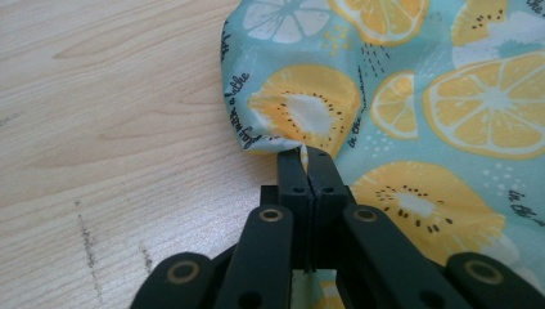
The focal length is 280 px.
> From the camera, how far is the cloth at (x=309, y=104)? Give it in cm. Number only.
10
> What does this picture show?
A black gripper is pinching the edge of a light blue cloth printed with yellow fruit slices on a pale wood-grain surface.
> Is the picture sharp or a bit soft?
A bit soft
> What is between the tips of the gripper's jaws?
The edge of the fruit-print cloth
